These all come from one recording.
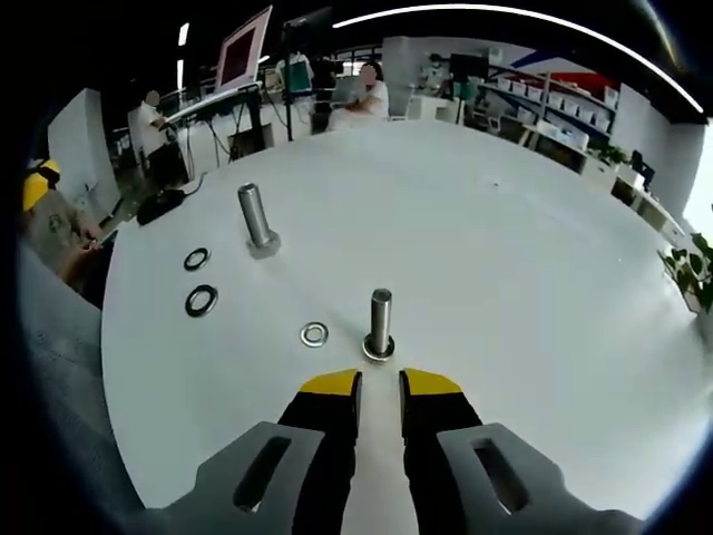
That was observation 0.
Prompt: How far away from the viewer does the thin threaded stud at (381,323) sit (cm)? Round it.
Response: 11 centimeters

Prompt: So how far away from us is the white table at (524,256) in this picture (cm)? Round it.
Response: 21 centimeters

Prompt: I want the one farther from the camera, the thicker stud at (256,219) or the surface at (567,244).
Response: The surface at (567,244)

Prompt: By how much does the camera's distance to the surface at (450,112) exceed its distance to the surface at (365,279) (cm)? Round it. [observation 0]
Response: 277 centimeters

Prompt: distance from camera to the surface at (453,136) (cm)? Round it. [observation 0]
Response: 62 centimeters

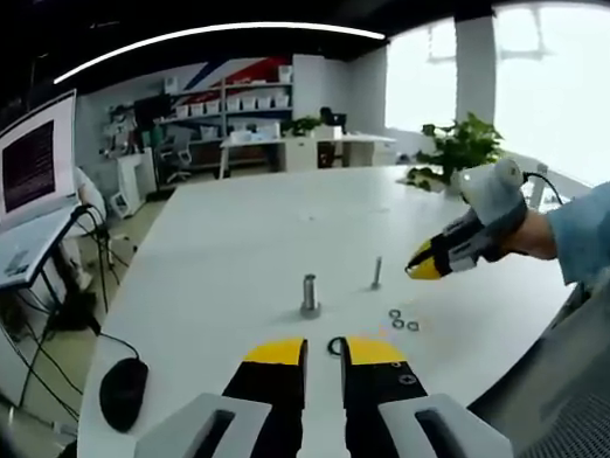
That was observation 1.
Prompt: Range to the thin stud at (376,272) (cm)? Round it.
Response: 40 centimeters

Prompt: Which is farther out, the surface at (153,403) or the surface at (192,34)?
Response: The surface at (192,34)

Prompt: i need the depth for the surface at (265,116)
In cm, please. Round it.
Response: 486 centimeters

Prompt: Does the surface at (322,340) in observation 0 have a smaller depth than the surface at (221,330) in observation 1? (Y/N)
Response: Y

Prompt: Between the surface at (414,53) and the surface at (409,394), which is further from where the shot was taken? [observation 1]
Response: The surface at (414,53)

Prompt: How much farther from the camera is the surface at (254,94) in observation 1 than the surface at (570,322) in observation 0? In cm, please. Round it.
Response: 450 centimeters

